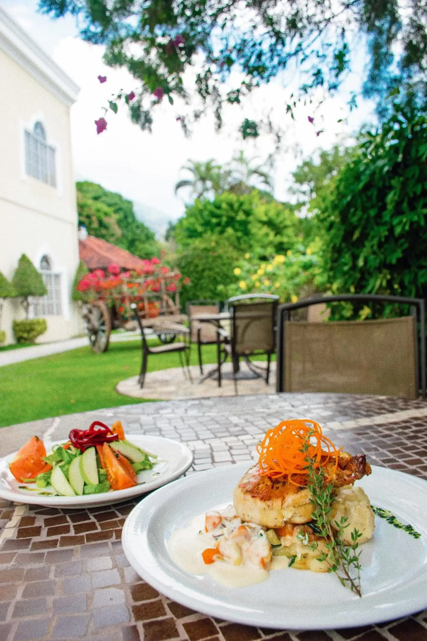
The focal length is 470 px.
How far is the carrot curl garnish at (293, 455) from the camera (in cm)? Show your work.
Edge pixels: (257, 449), (341, 449)
Actual size: about 7.2 cm
Size in pixels = 341 - 257 = 84 px
Distance = focal length * actual size / size in pixels = 470 * 7.2 / 84 = 40.3 cm
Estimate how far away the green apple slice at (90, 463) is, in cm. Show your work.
Edge pixels: (88, 448), (92, 484)
Actual size: about 4.0 cm
Size in pixels = sqrt((92 - 88)^2 + (484 - 448)^2) = 36 px
Distance = focal length * actual size / size in pixels = 470 * 4.0 / 36 = 52.2 cm
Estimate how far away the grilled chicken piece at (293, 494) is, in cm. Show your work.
Edge pixels: (233, 492), (371, 472)
Actual size: about 11.2 cm
Size in pixels = sqrt((371 - 233)^2 + (492 - 472)^2) = 139 px
Distance = focal length * actual size / size in pixels = 470 * 11.2 / 139 = 37.9 cm
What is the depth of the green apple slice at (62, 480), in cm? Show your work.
Edge pixels: (53, 467), (70, 496)
Actual size: about 3.6 cm
Size in pixels = sqrt((70 - 53)^2 + (496 - 467)^2) = 34 px
Distance = focal length * actual size / size in pixels = 470 * 3.6 / 34 = 49.8 cm
